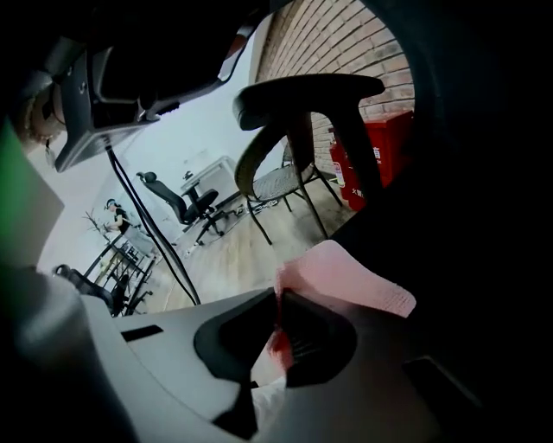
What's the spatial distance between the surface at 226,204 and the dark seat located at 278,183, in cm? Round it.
214 cm.
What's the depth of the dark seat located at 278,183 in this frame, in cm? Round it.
77 cm.
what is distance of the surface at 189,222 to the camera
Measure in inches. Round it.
63 in.
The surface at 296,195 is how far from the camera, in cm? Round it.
145 cm.
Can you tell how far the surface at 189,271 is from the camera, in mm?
1377 mm.
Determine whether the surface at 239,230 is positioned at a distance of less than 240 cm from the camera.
Yes.
